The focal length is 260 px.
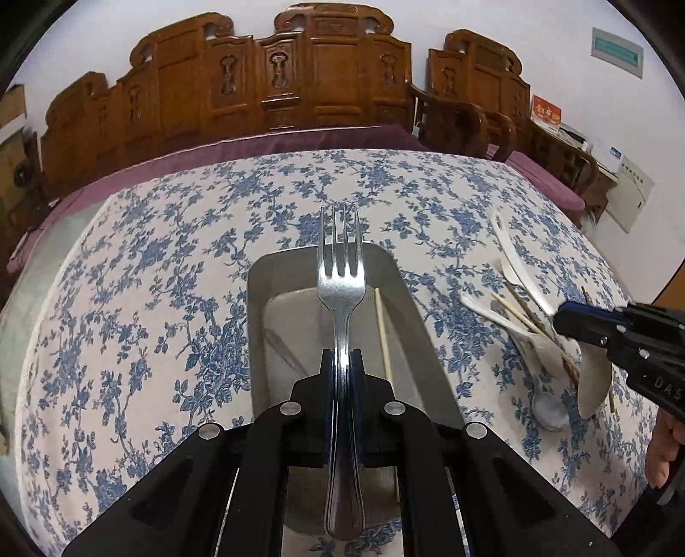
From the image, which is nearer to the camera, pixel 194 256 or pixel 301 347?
pixel 301 347

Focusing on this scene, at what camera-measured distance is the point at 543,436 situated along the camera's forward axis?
16.3 cm

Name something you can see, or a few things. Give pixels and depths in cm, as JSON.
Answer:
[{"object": "tray", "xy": [257, 291], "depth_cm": 21.6}, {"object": "fork", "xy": [341, 274], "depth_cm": 14.5}]

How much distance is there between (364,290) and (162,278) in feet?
0.859

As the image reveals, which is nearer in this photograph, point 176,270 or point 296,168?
point 176,270

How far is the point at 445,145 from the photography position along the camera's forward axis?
76.9 cm

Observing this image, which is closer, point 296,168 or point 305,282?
point 305,282

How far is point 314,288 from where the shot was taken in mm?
260

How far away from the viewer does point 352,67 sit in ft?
2.752

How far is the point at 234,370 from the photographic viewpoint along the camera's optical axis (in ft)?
0.669

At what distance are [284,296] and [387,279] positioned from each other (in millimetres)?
100

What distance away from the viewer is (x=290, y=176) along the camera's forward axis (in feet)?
1.390

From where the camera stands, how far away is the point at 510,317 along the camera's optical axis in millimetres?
252

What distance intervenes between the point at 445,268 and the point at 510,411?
176mm

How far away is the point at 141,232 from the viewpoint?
0.324 m

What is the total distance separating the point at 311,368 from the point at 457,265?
211 millimetres

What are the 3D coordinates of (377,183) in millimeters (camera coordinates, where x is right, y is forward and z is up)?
(60, 419, 184)

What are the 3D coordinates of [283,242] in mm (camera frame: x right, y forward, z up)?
(-71, 309, 60)
